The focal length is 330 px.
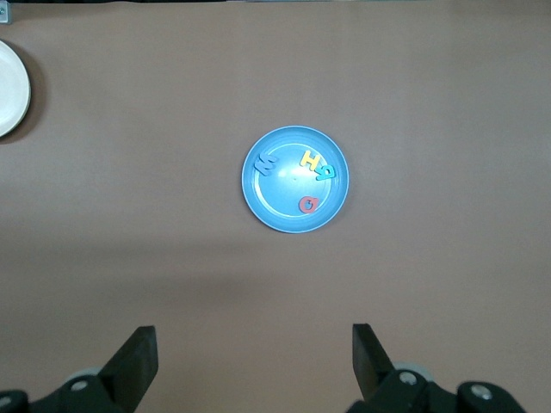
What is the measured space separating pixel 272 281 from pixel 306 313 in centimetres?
9.0

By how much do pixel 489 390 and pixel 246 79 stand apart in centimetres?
62.7

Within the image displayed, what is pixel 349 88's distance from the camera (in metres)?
0.63

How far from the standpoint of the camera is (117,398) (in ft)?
0.37

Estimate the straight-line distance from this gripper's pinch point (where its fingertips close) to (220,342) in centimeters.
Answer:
53.4

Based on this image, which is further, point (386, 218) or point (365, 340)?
point (386, 218)

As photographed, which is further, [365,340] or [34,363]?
[34,363]

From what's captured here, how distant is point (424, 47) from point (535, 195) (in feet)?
1.17

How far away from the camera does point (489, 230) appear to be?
641 mm

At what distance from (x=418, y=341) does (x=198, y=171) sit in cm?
54.1

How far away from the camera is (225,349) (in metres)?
0.65

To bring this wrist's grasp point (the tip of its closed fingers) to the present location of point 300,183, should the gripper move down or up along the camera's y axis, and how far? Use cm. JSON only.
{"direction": "up", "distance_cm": 10.6}

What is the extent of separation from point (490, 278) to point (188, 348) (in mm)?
606

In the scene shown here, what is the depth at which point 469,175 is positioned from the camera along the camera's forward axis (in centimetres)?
63.8

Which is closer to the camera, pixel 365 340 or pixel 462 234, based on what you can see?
pixel 365 340

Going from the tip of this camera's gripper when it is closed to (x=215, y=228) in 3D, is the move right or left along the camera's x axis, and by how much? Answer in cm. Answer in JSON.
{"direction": "left", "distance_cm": 10.7}

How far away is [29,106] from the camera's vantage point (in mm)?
634

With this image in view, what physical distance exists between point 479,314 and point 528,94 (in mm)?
436

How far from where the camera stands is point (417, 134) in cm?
63.6

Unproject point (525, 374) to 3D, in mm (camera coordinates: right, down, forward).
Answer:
(487, 328, 649)

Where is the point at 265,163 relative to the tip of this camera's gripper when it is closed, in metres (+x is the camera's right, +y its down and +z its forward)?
(-0.011, -0.144, 0.463)

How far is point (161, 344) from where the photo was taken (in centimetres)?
64.9

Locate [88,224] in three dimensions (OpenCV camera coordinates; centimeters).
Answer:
(-36.6, 3.2, 64.1)

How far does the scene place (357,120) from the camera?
0.64m

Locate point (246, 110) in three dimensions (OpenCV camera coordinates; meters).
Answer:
(-0.058, -0.186, 0.635)
